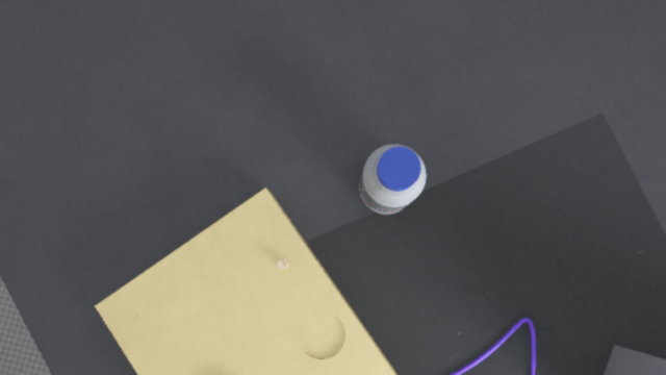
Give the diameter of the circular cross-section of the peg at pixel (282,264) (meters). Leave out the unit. 0.007
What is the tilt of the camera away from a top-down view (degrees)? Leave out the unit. 8
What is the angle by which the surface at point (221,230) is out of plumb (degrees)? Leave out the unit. 90
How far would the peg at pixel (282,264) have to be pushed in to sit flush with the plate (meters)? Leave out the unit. 0.011
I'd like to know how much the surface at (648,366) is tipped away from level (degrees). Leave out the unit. 90
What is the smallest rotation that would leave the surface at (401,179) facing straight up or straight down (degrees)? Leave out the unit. 0
